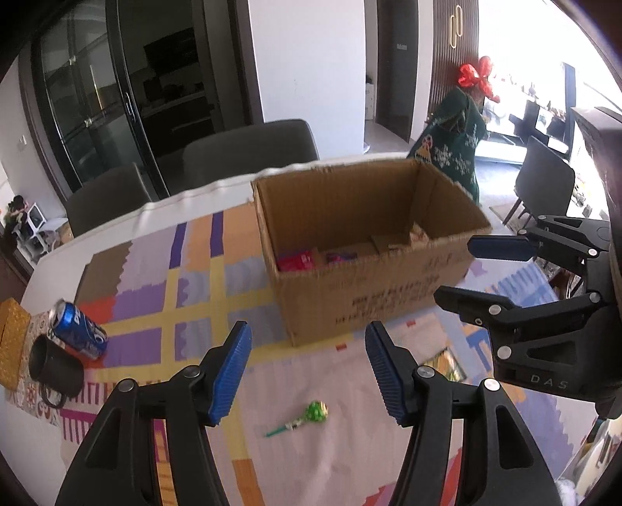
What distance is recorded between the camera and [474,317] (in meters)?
0.110

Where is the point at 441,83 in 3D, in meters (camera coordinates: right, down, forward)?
(1.361, -1.853, 1.628)

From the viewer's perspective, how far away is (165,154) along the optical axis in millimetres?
2626

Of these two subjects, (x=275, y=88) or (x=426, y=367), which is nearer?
(x=426, y=367)

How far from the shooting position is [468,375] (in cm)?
23.3

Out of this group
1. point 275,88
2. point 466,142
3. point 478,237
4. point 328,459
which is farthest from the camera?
point 275,88

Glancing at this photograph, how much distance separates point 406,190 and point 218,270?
318 mm

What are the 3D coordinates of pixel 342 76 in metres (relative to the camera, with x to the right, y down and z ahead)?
(0.187, -1.028, 1.003)

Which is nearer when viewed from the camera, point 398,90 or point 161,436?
point 161,436

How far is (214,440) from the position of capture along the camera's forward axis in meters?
0.207

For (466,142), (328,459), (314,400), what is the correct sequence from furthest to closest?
1. (466,142)
2. (314,400)
3. (328,459)

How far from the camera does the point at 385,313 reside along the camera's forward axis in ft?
0.874

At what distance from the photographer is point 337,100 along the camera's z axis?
1.113 meters

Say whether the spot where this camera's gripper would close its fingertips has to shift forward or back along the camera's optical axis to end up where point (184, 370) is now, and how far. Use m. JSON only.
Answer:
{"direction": "back", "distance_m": 0.057}

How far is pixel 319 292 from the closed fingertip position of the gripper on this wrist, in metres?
0.062

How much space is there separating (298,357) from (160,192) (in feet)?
5.057

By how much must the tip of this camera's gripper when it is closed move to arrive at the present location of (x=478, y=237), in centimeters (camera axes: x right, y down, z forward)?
(12.9, -5.5, 1.7)

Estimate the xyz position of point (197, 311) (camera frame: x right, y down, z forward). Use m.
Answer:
(-0.165, 0.069, 0.325)

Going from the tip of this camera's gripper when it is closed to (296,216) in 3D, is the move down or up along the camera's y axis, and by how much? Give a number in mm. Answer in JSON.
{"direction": "up", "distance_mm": 98}

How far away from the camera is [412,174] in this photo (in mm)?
295

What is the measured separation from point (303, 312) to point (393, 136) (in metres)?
3.138

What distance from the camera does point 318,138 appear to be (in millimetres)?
1279

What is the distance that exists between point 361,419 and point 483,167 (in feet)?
9.951

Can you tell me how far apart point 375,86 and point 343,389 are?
3.706 metres

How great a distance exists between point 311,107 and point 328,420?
54.11 inches

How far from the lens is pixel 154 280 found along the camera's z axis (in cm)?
36.9

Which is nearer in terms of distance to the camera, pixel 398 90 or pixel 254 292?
pixel 254 292
